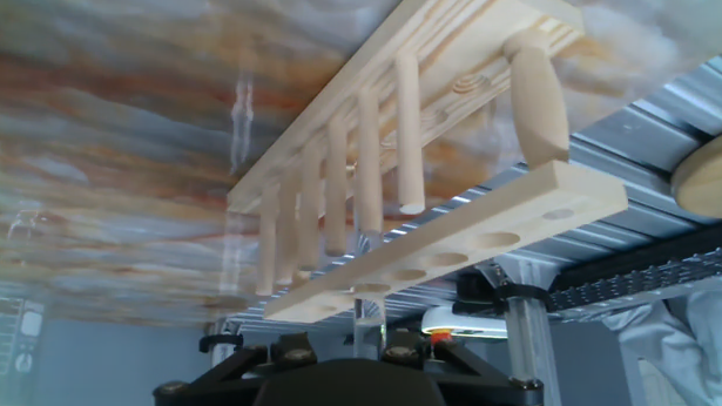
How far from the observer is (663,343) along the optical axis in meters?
1.054

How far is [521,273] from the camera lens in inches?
21.04

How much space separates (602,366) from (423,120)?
1765 mm

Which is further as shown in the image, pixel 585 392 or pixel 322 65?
pixel 585 392

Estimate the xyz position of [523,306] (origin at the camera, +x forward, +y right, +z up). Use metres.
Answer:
(0.527, 0.160, -0.102)

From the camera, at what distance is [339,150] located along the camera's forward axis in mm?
249

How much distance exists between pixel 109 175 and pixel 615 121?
298mm

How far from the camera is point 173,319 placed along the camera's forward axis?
765mm

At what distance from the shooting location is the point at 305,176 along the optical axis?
27.2 cm

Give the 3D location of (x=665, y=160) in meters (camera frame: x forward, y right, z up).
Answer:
(0.334, 0.190, 0.027)

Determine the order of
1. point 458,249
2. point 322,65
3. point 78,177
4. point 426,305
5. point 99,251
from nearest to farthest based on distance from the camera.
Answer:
point 458,249 → point 322,65 → point 78,177 → point 99,251 → point 426,305

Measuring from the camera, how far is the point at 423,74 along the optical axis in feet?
0.726

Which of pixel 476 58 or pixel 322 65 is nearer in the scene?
pixel 476 58

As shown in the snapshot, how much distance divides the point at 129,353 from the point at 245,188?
70.5 cm

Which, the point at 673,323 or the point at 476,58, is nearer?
the point at 476,58

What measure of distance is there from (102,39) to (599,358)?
1859mm

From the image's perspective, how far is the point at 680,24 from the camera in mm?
217

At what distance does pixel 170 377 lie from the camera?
0.931m

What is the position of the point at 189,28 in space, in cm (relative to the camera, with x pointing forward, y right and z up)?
(21.2, -6.8, 7.0)

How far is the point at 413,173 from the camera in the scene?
0.189 m

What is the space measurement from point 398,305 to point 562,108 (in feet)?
1.866

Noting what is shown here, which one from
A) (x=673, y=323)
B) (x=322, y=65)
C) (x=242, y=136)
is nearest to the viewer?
(x=322, y=65)
